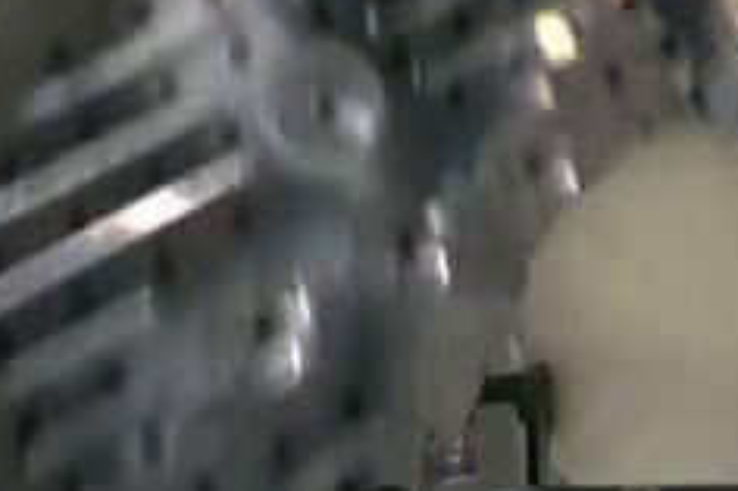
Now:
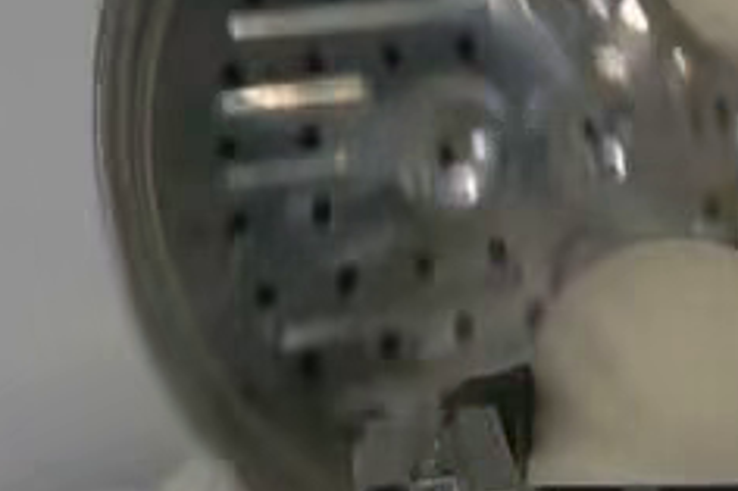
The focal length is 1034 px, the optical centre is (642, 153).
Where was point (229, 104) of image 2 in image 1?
[13, 378]
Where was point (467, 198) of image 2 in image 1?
[294, 372]
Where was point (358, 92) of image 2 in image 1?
[144, 313]
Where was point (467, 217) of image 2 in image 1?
[308, 382]
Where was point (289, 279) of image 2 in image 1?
out of view
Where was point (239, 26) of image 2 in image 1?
out of view
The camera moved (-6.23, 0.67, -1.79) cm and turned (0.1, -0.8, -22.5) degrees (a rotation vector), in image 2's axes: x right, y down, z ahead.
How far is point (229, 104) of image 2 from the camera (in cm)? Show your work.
Same point in image 1: (13, 378)
Lens distortion: too large to triangulate
Depth ≈ 31.6 cm
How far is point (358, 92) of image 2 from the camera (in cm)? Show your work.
Same point in image 1: (144, 313)
Lens distortion: small
With the camera's turn undone = (144, 313) rotated by (-0.1, 0.8, 22.5) degrees = (138, 115)
Disparity in x = 138 - 358 = -220 px
Pixels from centre = 138 - 642 = -504 px
Depth = (focal length × move right - pixels from centre × move ahead) / disparity = (1034 × (-6.23) - (-504) × (-1.79)) / (-220) = (-6441.82 - 902.16) / (-220) = -7343.98 / (-220) = 33.4 cm
